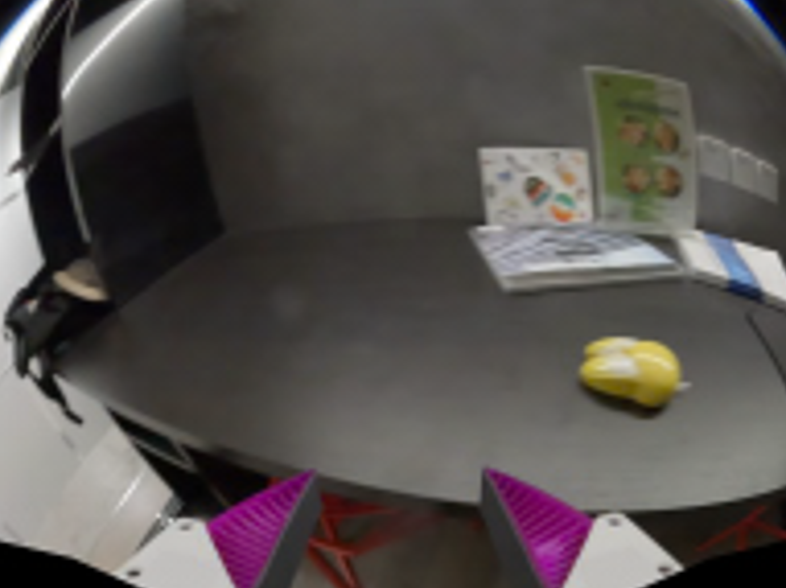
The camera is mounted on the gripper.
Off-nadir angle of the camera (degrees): 63°
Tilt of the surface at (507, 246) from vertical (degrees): 90°
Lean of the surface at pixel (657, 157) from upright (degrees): 0°
